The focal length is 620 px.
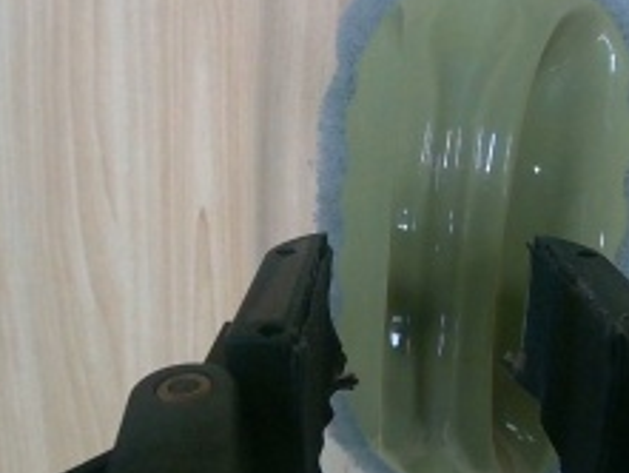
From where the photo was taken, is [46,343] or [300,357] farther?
[46,343]

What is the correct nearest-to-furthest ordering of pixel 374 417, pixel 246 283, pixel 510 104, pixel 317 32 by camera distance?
pixel 510 104, pixel 374 417, pixel 317 32, pixel 246 283

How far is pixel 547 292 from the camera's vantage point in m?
0.093

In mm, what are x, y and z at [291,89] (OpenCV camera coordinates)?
(-7, -48, 209)

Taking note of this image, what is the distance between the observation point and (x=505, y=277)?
0.377 ft

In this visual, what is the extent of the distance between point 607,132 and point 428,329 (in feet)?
0.163

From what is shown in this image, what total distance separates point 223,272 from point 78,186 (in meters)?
0.081

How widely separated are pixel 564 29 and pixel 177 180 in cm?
16.6

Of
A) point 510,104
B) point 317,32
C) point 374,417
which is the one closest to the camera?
point 510,104

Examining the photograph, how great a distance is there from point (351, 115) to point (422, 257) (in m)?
0.034

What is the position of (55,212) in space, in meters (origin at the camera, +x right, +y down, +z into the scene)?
(-0.112, -0.010, 0.281)

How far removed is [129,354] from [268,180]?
0.352 feet

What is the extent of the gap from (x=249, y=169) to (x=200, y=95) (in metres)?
0.033

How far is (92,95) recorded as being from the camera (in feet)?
0.848

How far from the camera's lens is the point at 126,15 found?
243 mm

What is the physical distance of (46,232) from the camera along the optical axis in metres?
0.286

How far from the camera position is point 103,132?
0.846ft

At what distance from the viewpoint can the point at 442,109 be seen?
0.366 feet

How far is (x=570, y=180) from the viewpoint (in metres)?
0.110

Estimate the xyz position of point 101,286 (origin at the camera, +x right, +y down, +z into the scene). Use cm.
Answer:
(-9.1, 2.2, 27.3)

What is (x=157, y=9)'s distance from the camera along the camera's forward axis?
23.5 cm

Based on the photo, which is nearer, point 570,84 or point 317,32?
point 570,84

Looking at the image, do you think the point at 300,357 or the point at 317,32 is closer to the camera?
the point at 300,357
